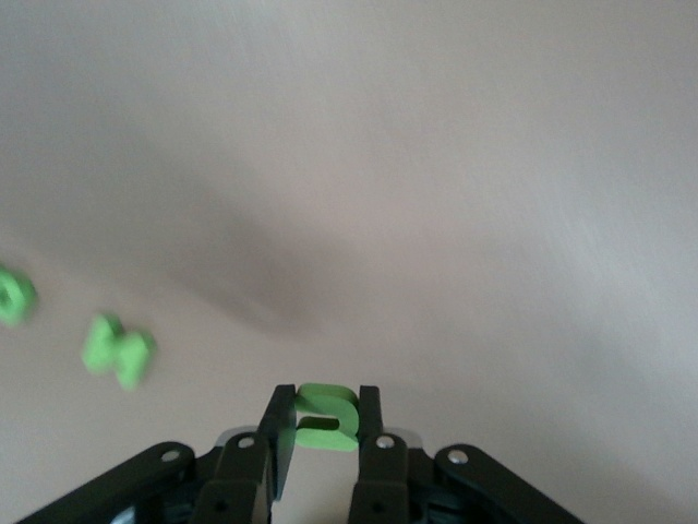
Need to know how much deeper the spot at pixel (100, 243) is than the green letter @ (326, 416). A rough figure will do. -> 0.06m.
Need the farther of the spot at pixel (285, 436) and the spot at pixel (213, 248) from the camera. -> The spot at pixel (213, 248).
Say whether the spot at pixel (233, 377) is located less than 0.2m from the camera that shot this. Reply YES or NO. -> NO.
